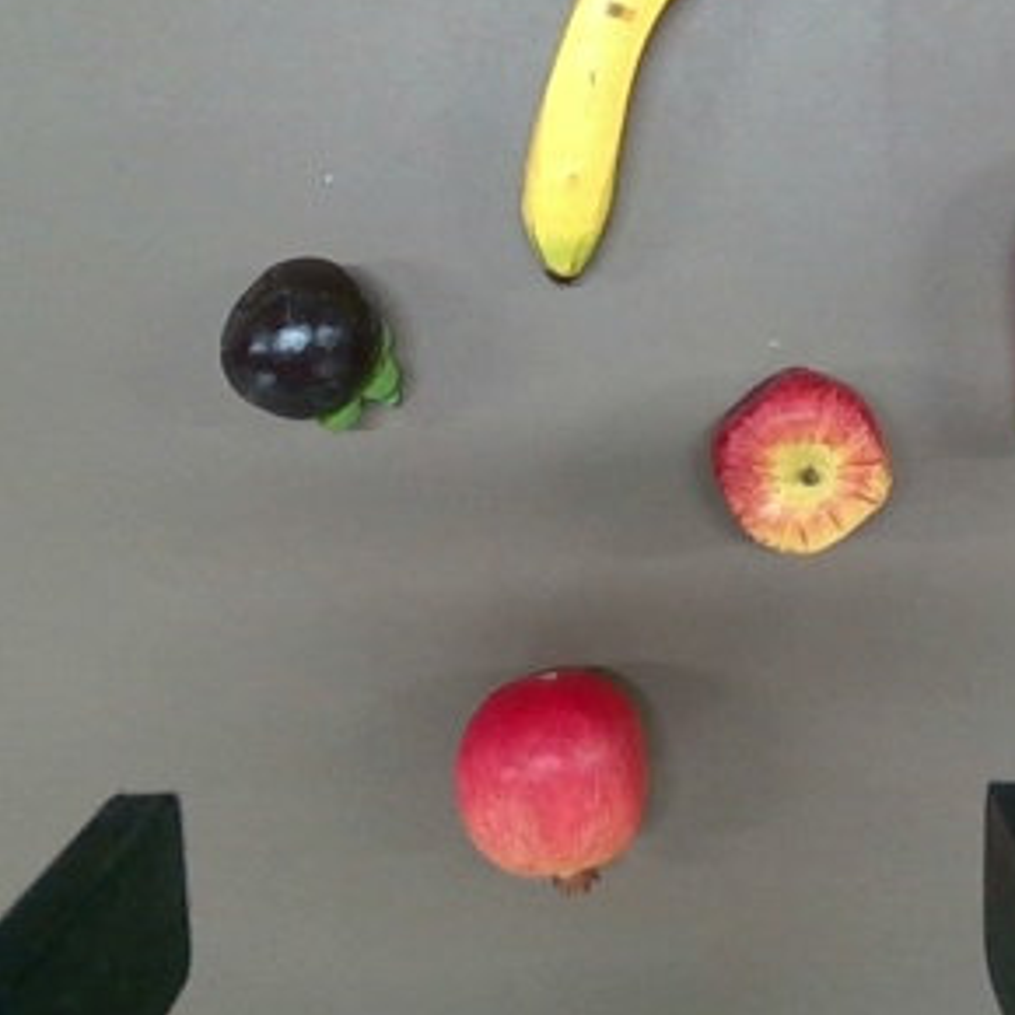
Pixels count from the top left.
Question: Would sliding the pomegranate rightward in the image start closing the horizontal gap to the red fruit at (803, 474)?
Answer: yes

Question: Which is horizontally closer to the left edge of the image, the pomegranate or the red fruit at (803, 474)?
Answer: the pomegranate

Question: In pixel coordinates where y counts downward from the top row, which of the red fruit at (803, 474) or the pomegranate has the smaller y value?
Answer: the red fruit

